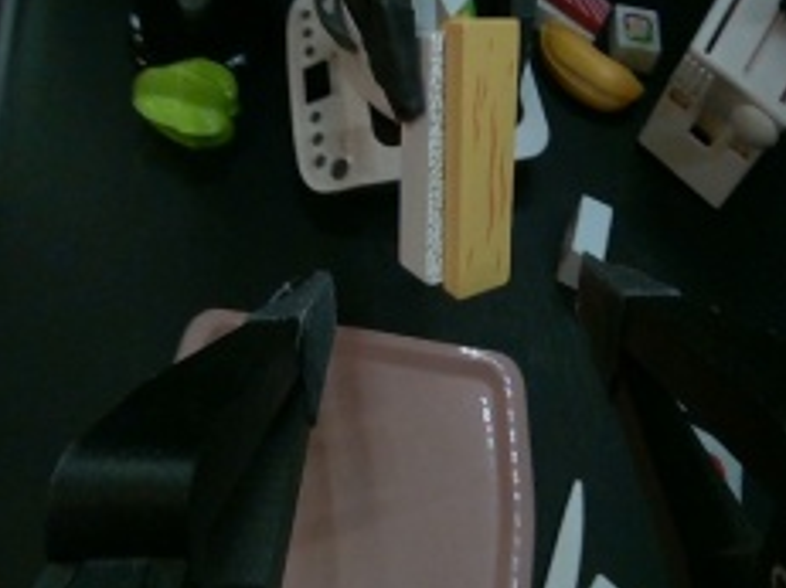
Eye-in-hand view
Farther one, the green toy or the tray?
green toy
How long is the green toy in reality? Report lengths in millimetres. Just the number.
74
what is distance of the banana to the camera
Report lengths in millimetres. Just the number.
445
